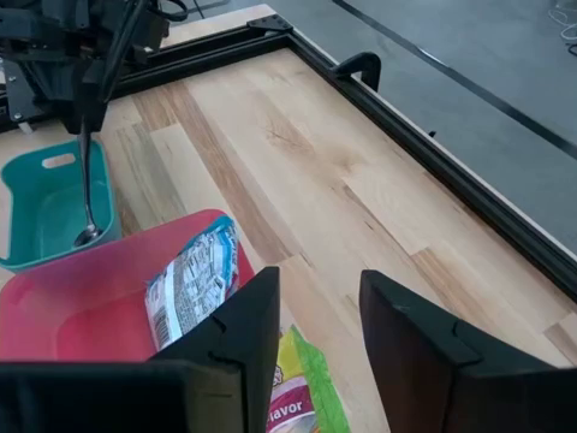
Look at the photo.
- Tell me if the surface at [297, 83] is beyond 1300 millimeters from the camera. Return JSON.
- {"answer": false}
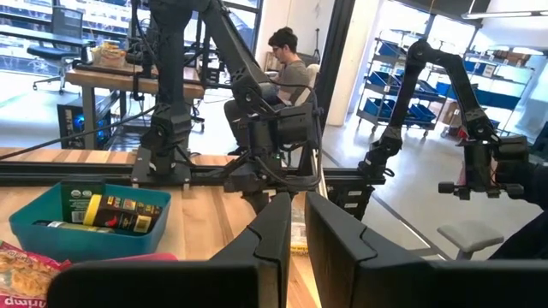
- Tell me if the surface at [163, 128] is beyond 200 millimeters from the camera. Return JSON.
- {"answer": true}
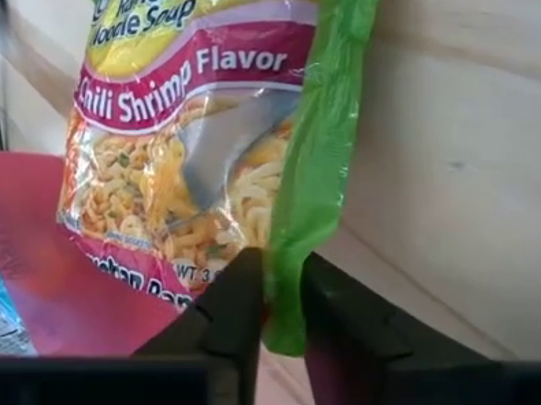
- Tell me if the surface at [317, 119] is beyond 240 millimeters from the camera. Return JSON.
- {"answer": false}
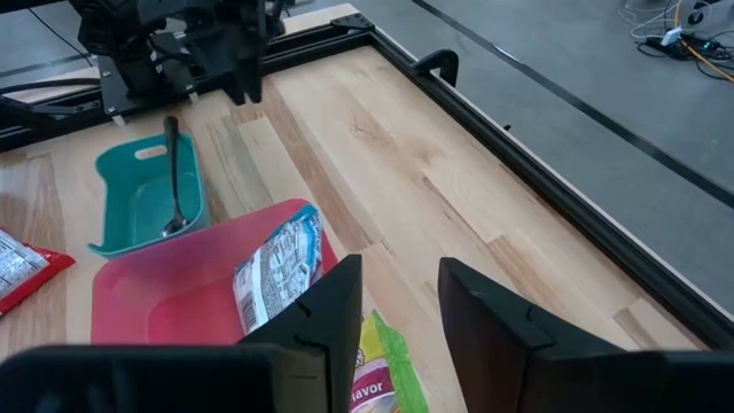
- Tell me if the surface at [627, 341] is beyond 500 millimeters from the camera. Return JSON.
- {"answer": false}
